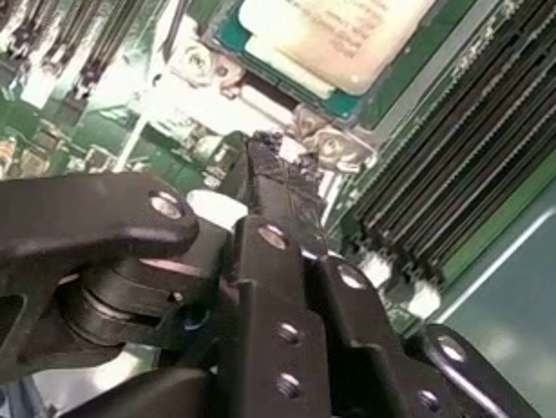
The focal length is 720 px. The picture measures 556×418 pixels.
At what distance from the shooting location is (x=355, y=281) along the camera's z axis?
0.425ft

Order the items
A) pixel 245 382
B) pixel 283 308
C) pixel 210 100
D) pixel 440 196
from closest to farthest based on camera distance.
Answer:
1. pixel 245 382
2. pixel 283 308
3. pixel 210 100
4. pixel 440 196

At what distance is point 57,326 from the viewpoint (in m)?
0.106

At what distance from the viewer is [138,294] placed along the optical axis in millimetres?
108

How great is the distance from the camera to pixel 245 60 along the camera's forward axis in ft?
0.670

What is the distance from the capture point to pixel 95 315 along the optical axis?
0.350ft

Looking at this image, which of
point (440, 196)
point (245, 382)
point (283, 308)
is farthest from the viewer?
point (440, 196)

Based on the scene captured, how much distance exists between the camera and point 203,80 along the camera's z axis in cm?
20.5

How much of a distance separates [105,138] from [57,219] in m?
0.128

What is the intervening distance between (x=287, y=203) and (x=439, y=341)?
0.141ft

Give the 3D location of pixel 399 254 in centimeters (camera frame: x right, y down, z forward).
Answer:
(3.8, 1.5, 23.3)

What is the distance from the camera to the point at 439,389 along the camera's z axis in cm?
10.1

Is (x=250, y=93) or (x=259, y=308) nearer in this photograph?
(x=259, y=308)

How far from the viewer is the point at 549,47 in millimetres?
211

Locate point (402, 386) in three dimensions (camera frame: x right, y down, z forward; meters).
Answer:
(0.016, 0.024, 0.096)

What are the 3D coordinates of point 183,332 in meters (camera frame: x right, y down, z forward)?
(-0.015, 0.020, 0.114)

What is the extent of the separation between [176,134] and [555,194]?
0.118 m

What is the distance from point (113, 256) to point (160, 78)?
0.116m

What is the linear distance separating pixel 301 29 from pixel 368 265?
7.4 centimetres

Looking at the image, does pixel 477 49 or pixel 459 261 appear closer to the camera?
pixel 477 49

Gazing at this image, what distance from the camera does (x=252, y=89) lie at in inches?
8.17

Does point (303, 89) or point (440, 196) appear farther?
point (440, 196)

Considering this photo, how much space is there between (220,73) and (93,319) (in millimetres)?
115
